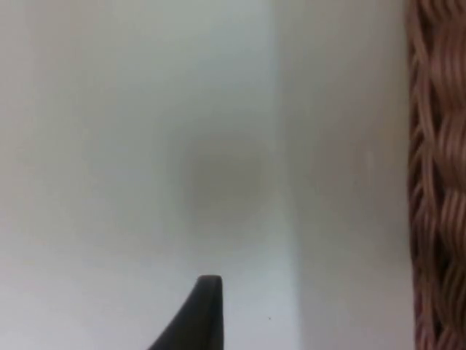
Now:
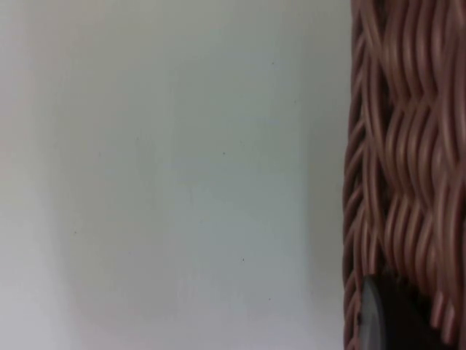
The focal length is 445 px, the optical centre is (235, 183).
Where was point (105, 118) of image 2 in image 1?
[312, 154]
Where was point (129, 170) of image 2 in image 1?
[341, 227]
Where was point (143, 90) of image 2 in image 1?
[366, 108]
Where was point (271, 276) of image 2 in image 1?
out of view
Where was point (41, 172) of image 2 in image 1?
[227, 235]
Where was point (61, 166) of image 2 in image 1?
[252, 226]
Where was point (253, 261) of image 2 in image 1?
out of view
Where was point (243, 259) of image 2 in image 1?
out of view
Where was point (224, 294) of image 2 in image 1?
out of view
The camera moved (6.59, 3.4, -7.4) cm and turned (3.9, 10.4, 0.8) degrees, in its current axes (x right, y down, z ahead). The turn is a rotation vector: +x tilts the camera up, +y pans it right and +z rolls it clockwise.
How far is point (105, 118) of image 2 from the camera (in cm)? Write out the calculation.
In image 1: (312, 154)
Lens distortion: small
With the camera's turn undone = (312, 154) rotated by (-3.9, -10.4, -0.8) degrees = (230, 184)
Shift in x = 230 - 105 = 125 px
Pixels from centre = 230 - 235 = -5 px
Depth = (focal length · move right - pixels from centre · move ahead) / shift = (445 · 6.59 - (-5) · (-7.4)) / 125 = (2932.55 - 37) / 125 = 2895.55 / 125 = 23.2 cm
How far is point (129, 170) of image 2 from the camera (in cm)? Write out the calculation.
In image 1: (341, 227)
Lens distortion: small
With the camera's turn undone = (341, 227) rotated by (-3.9, -10.4, -0.8) degrees = (260, 255)
Shift in x = 260 - 129 = 131 px
Pixels from centre = 260 - 235 = 25 px
Depth = (focal length · move right - pixels from centre · move ahead) / shift = (445 · 6.59 - 25 · (-7.4)) / 131 = (2932.55 - (-185)) / 131 = 3117.55 / 131 = 23.8 cm
